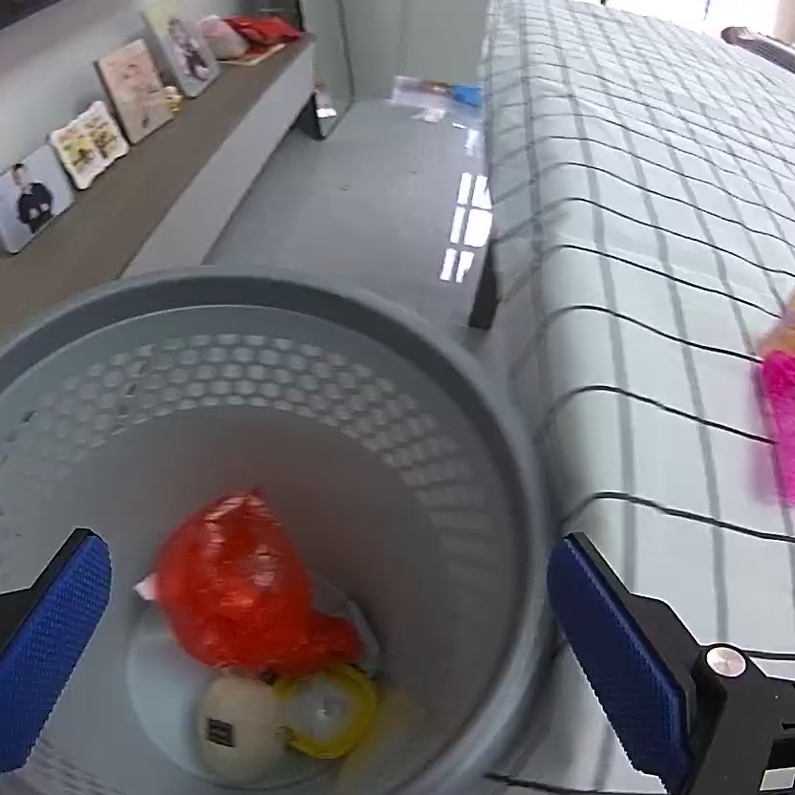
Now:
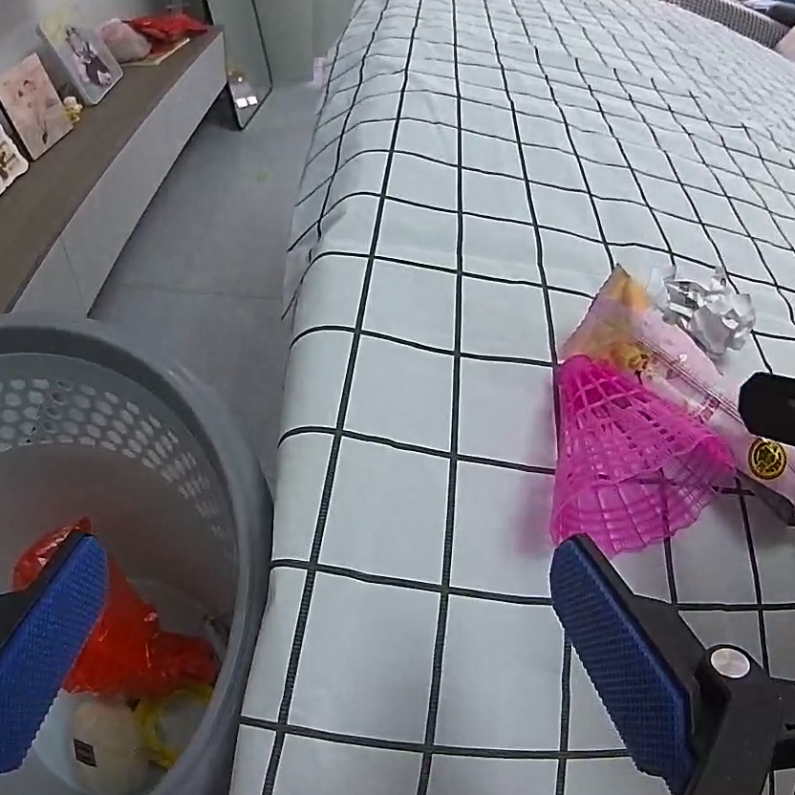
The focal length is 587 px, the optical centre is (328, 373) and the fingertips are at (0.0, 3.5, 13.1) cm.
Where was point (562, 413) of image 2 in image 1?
[767, 396]
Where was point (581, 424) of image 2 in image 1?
[786, 404]
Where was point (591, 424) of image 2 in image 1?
[793, 405]
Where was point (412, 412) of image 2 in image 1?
[665, 382]
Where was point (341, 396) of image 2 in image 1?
[613, 363]
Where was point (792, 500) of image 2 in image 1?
out of view
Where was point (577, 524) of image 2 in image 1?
[793, 481]
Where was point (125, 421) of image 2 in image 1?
[343, 385]
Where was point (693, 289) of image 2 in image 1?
out of view
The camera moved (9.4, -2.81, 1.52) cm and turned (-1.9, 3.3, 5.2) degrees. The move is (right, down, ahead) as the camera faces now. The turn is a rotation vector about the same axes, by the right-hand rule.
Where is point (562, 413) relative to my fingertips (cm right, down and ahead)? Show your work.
In image 1: (767, 396)
Lens distortion: too large to triangulate
Depth by eye ≈ 19.8 cm
Right of the camera ≈ 8.4 cm
Down from the camera ≈ 1.4 cm
Offset = (right, down, depth) - fingertips = (8.4, 1.4, 19.8) - (0.0, 3.5, 13.1) = (8.4, -2.1, 6.7) cm
Between the fingers? no
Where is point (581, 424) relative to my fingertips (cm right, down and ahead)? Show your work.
In image 1: (786, 404)
Lens distortion: too large to triangulate
Depth by eye ≈ 18.5 cm
Right of the camera ≈ 8.6 cm
Down from the camera ≈ 1.7 cm
Offset = (right, down, depth) - fingertips = (8.6, 1.7, 18.5) - (0.0, 3.5, 13.1) = (8.6, -1.8, 5.4) cm
Between the fingers? no
